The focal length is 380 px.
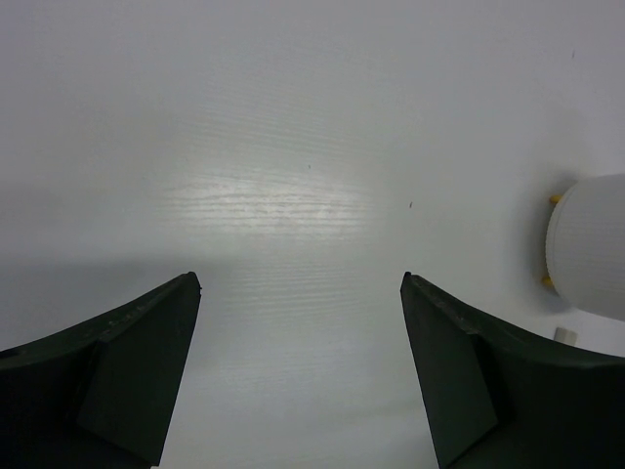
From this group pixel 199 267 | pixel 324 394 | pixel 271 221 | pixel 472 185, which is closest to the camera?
pixel 199 267

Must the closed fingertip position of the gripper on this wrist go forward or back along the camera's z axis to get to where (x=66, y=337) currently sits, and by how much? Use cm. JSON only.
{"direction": "back", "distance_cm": 6.3}

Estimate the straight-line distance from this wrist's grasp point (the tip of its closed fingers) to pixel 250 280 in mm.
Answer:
133

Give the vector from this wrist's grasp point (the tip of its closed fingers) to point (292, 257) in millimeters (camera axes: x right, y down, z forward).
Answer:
(-11, -2, 139)

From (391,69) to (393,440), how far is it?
1.048 feet

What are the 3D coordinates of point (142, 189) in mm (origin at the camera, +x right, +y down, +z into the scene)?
(-111, -29, 243)

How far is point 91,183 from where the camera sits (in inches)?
9.09

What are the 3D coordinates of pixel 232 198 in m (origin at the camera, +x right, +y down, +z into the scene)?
(-0.058, -0.025, 0.267)

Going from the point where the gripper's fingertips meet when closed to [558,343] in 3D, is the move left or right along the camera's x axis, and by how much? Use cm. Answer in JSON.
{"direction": "right", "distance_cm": 5.8}

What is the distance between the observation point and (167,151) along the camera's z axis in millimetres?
248

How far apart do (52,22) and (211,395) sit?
0.252 metres

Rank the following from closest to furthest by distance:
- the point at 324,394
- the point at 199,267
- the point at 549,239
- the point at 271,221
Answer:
the point at 199,267
the point at 271,221
the point at 324,394
the point at 549,239

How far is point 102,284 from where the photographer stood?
23.6 cm

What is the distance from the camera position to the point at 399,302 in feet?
1.089

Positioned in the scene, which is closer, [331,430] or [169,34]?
[169,34]

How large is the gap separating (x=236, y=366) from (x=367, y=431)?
0.134 metres

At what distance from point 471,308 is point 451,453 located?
0.038 metres

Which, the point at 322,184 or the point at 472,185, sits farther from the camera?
the point at 472,185

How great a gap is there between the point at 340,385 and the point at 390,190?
16.6 cm

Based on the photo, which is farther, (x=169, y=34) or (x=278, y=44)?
(x=278, y=44)

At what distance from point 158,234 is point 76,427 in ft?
0.614

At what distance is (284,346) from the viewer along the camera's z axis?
0.947 ft

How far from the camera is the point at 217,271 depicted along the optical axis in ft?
0.869

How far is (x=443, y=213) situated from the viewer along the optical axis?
348 millimetres

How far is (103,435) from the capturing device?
83 mm

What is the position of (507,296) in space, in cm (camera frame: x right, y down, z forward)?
(19.6, 6.3, 39.0)

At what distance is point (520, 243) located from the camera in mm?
394
